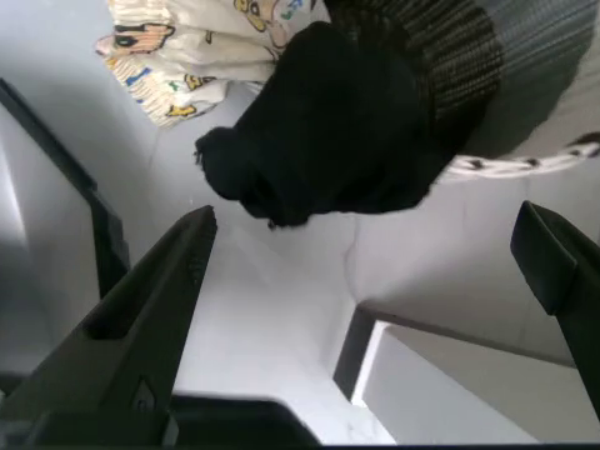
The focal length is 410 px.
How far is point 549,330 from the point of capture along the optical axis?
875 mm

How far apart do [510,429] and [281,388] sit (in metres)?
0.441

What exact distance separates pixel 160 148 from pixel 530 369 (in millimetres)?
709

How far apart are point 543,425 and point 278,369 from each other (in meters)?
0.450

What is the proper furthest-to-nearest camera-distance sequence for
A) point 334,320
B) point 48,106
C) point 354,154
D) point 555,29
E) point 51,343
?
1. point 334,320
2. point 48,106
3. point 555,29
4. point 51,343
5. point 354,154

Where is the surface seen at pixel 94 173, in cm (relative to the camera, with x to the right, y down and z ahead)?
(-31.3, -7.9, 64.3)

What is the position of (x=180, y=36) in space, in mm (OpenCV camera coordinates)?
(-58, -92, 203)

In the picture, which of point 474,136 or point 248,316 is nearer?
point 474,136

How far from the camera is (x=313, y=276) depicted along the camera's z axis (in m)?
0.728

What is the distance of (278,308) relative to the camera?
71.8 centimetres

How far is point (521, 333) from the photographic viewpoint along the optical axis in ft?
2.814

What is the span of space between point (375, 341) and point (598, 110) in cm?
44.7

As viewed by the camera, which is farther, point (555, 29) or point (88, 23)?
point (88, 23)

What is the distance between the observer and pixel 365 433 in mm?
771

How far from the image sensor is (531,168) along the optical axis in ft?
0.932

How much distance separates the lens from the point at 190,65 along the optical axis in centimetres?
23.0

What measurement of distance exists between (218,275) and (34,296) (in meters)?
0.305

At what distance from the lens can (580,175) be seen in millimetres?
864

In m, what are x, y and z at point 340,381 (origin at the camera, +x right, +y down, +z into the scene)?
(0.074, 0.283, 0.720)

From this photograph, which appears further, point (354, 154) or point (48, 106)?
point (48, 106)

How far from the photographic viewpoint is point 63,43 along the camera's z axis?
623 mm

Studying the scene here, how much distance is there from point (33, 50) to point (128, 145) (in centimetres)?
18.1

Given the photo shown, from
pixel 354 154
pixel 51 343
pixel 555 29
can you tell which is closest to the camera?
pixel 354 154
